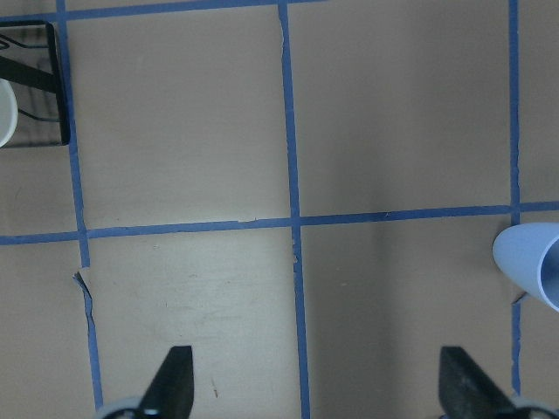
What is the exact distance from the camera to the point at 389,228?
17.63 inches

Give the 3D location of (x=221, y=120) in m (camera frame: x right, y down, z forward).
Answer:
(-0.066, -0.099, 0.442)

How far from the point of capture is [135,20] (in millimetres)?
435

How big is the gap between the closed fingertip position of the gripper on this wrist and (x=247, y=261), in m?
0.299

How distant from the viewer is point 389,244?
44.9 cm

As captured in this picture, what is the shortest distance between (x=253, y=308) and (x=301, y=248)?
88 millimetres

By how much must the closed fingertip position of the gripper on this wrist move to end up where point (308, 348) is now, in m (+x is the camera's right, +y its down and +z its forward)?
(0.018, 0.099, 0.301)

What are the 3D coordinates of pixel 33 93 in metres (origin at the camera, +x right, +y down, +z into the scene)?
(-0.270, -0.128, 0.439)

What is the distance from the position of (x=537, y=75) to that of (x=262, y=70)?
29.4 centimetres

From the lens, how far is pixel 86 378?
470mm

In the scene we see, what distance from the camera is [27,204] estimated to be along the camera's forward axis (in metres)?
0.454

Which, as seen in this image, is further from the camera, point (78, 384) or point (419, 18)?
point (78, 384)

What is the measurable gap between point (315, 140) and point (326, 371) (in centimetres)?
26.2

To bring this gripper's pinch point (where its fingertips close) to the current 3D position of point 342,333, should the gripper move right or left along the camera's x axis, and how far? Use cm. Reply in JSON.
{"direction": "right", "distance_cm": 5.7}

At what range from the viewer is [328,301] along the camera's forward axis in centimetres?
45.6

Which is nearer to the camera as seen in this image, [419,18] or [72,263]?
[419,18]

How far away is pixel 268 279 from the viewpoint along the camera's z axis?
45.6 cm

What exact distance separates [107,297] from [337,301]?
26.1 cm

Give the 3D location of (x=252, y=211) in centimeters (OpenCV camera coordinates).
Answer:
(-3.2, 0.1, 45.0)

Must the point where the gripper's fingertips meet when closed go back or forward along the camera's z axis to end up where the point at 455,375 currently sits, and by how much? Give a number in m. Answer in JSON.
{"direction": "back", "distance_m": 0.029}

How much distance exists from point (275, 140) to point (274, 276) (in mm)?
152

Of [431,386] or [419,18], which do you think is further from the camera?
[431,386]

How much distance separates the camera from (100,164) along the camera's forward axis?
449 millimetres

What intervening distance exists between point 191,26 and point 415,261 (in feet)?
1.158

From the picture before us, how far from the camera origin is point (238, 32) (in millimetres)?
433
